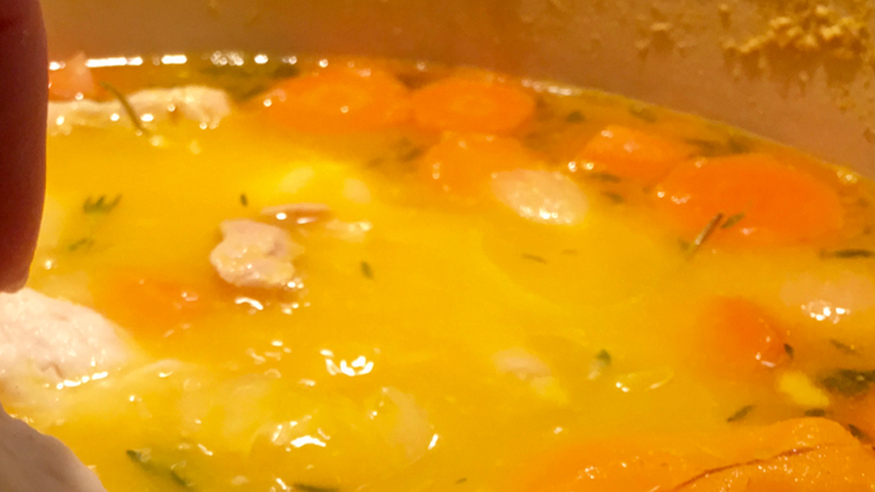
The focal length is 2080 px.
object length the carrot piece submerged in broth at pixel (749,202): 1.2 inches
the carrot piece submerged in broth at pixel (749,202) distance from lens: 12.8 inches
